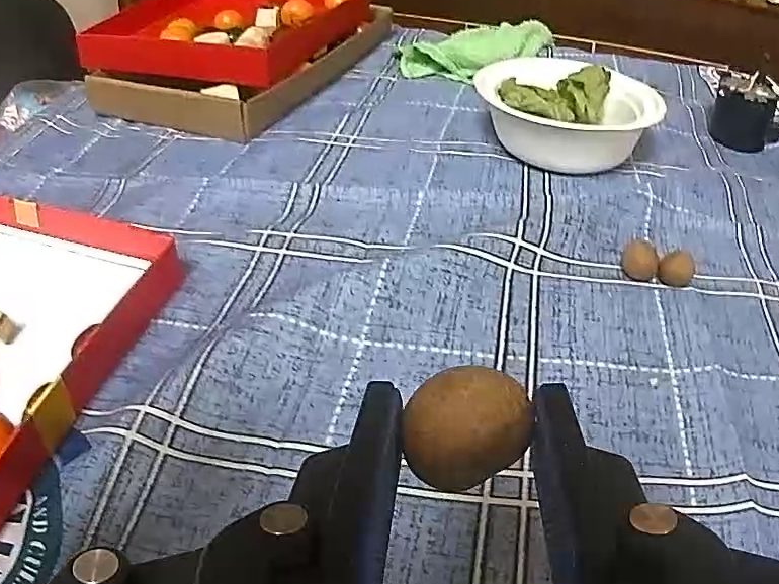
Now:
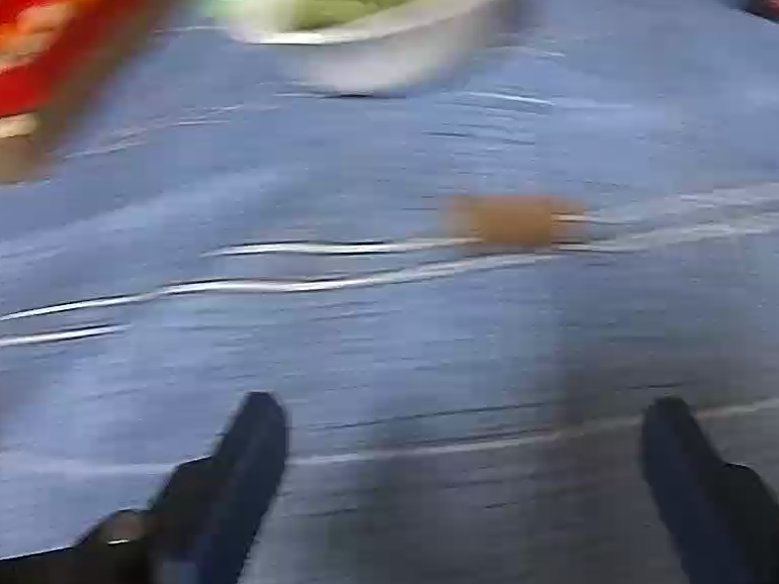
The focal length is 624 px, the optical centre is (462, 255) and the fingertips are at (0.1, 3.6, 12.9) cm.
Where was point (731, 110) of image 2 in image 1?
out of view
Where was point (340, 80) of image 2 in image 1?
[530, 152]
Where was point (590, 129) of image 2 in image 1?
[699, 229]
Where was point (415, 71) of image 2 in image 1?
[583, 162]
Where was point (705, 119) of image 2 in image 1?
[767, 240]
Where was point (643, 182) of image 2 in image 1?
[731, 265]
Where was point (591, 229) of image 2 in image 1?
[701, 282]
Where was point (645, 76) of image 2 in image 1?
[733, 207]
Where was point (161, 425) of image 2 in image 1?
[431, 326]
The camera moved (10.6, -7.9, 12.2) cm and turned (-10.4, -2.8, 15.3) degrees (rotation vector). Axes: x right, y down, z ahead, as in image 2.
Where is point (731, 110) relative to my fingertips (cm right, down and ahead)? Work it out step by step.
Match in image 1: out of view, so can't triangulate
Depth ≈ 25.3 cm
Right of the camera ≈ 12.0 cm
Down from the camera ≈ -6.4 cm
From the fingertips = (right, down, depth) − fingertips = (12.0, -6.4, 25.3) − (0.1, 3.6, 12.9) = (11.9, -10.0, 12.4) cm
Between the fingers? no
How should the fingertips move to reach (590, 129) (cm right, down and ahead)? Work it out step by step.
Match in image 1: (699, 229)
Lens distortion: too large to triangulate
Depth ≈ 26.0 cm
Right of the camera ≈ 5.5 cm
Down from the camera ≈ -5.4 cm
From the fingertips = (right, down, depth) − fingertips = (5.5, -5.4, 26.0) − (0.1, 3.6, 12.9) = (5.4, -9.0, 13.1) cm
Between the fingers? no
